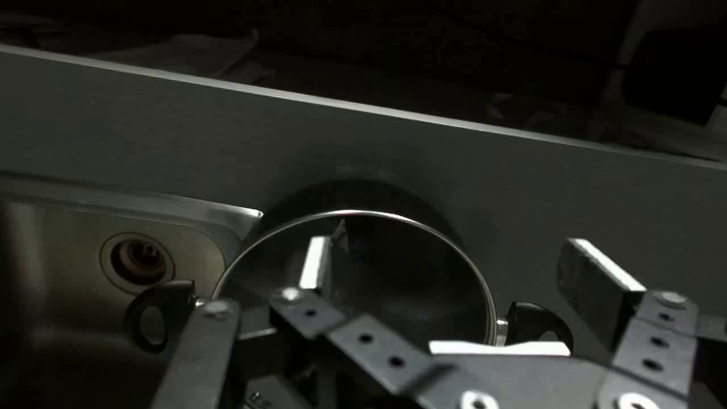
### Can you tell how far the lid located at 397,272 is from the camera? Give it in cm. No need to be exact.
47 centimetres

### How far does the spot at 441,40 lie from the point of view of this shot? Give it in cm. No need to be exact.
59 centimetres

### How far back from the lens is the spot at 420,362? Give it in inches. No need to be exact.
3 inches

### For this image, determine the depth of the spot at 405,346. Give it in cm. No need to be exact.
9 centimetres

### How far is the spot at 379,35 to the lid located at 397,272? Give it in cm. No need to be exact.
33 centimetres

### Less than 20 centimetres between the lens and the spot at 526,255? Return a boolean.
false

